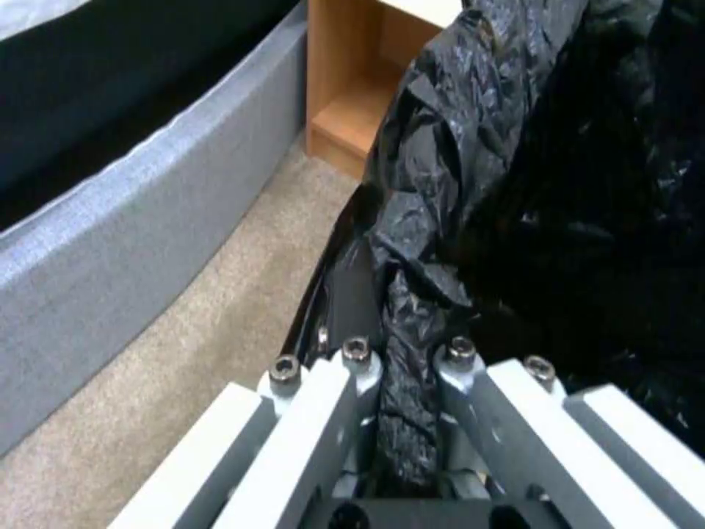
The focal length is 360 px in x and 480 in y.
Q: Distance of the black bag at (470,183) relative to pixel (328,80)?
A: roughly 25.1in
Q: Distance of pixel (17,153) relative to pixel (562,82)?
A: roughly 18.0in
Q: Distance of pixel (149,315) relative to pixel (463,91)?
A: roughly 20.7in
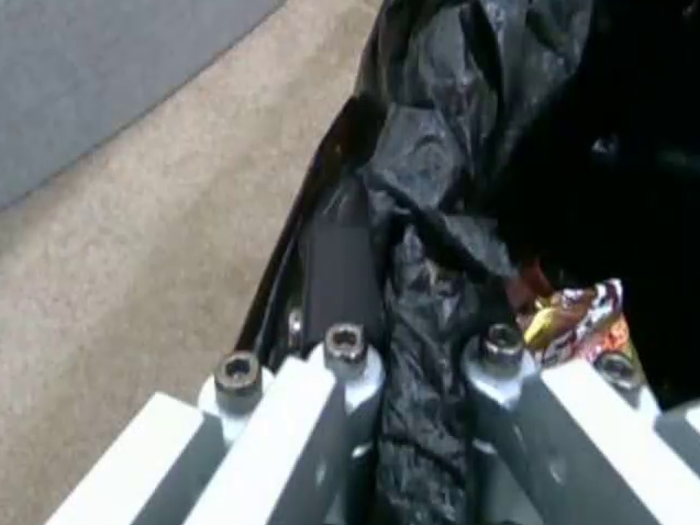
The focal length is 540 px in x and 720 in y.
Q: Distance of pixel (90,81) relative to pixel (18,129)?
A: roughly 3.0in
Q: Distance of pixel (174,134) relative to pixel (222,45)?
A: roughly 4.7in
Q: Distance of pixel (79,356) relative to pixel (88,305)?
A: roughly 1.6in
